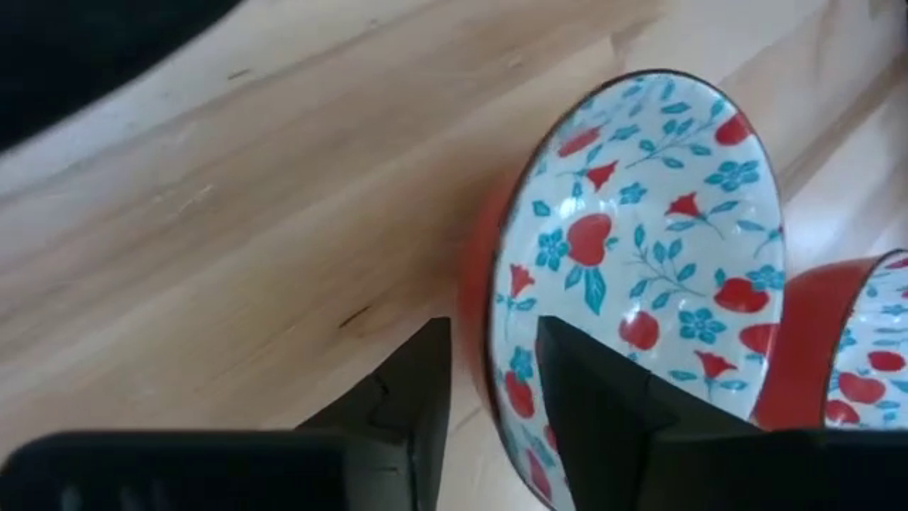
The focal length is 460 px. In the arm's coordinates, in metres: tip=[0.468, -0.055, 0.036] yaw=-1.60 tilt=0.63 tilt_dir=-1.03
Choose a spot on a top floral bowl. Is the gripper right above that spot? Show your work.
Top floral bowl: pixel (641, 253)
Going straight down, the gripper lands at: (419, 317)
Offset right in the image ≈ 0.081 m
Offset up in the image ≈ 0.019 m
Image right, in the arm's axes = (cos(yaw), sin(yaw)) = (cos(-1.60), sin(-1.60)) = (-0.029, -1.000)
Image up, in the arm's axes = (-sin(yaw), cos(yaw)) = (1.000, -0.029)
Move = offset right × image right + offset up × image up = 0.081 × (-0.029, -1.000) + 0.019 × (1.000, -0.029) = (0.017, -0.082) m
New position = tip + move = (0.468, -0.055) + (0.017, -0.082) = (0.485, -0.137) m
Distance to move = √(0.017² + (-0.082)²) = 0.084 m
Lined up (within 0.02 m)? 0.084 ≥ 0.02, so no
